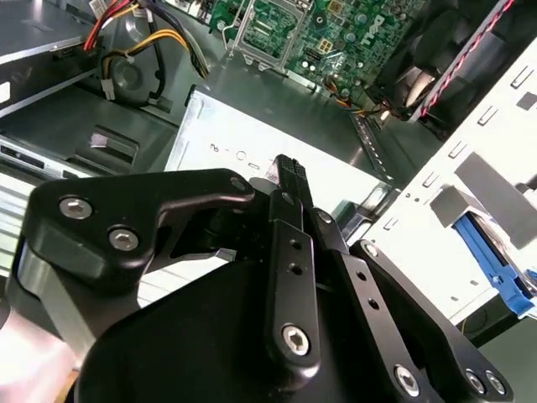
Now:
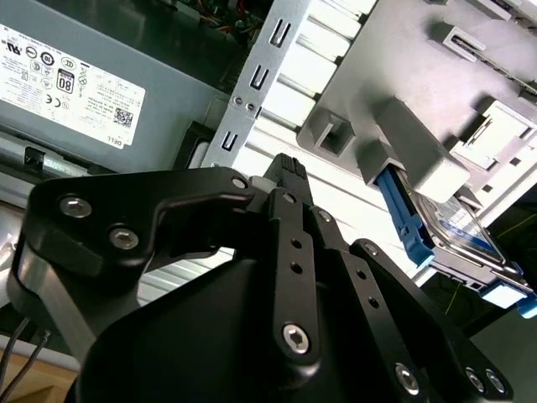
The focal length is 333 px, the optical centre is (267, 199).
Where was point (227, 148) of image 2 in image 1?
[387, 228]
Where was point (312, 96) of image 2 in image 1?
hidden
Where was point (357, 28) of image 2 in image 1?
hidden
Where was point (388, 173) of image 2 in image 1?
[467, 219]
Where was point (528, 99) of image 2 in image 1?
out of view
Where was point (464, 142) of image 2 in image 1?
[533, 190]
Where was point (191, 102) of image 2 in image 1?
[356, 189]
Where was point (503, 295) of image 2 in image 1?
out of view
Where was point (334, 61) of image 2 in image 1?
hidden
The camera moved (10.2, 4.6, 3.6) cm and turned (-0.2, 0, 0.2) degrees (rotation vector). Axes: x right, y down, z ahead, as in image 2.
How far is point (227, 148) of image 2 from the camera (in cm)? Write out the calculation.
In image 1: (387, 228)
Lens distortion: small
Corrected for the turn = (387, 228) rotated by (0.2, 0, -0.2) degrees = (387, 226)
Disparity in x = 387 - 227 = 160 px
Pixels from centre = 387 - 267 = 120 px
Depth = (focal length · move right - pixels from centre · move ahead) / disparity = (333 · 10.2 - 120 · 3.6) / 160 = (3396.6 - 432) / 160 = 2964.6 / 160 = 18.5 cm
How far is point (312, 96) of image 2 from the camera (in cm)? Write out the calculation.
In image 1: hidden, so can't triangulate
Depth ≈ 33.7 cm
